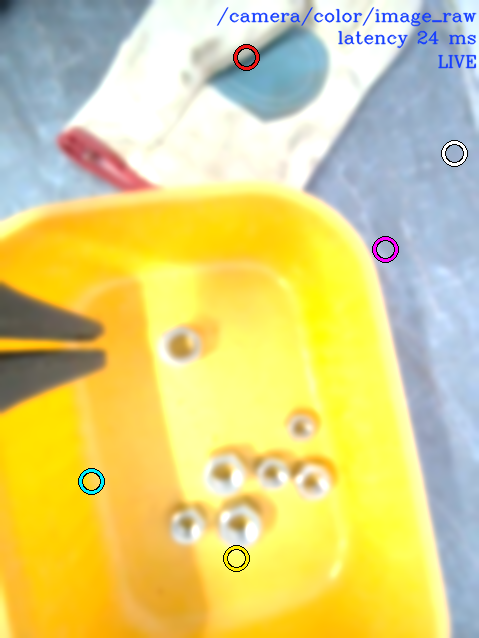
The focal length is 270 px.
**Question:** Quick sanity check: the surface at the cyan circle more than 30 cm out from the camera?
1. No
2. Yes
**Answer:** 1

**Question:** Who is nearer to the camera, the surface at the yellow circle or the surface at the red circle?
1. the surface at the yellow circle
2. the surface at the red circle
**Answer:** 1

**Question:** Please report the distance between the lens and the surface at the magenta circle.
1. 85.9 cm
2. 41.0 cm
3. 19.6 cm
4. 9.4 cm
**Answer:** 3

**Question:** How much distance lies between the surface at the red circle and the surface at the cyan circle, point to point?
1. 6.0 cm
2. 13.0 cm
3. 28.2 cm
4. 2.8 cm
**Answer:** 3

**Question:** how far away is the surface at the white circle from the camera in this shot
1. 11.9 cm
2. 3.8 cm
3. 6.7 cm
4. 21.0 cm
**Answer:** 4

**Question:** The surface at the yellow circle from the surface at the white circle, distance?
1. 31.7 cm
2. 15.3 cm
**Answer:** 1

